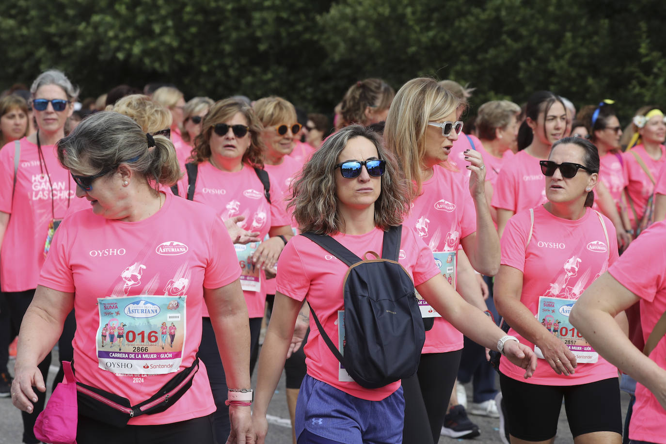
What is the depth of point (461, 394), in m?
12.906
